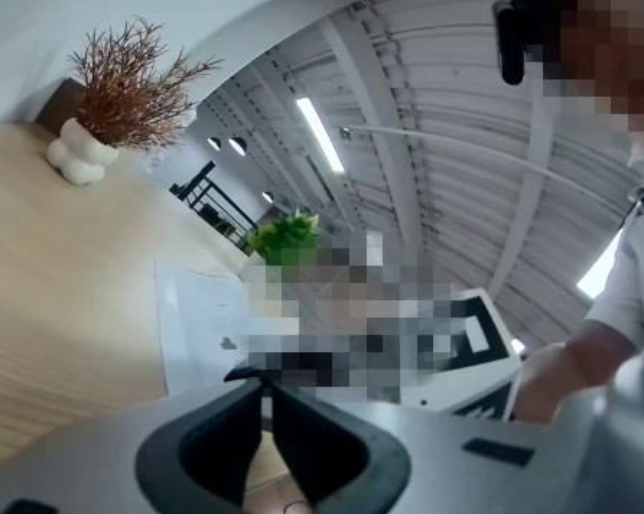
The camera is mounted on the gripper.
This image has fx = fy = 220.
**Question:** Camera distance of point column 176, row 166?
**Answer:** Maybe 449.6 centimetres.

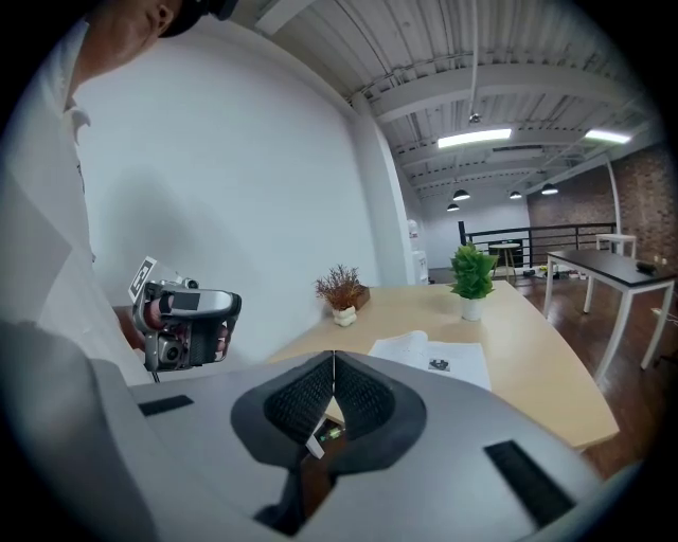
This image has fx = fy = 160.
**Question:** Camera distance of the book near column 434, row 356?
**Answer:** Maybe 38.1 centimetres.

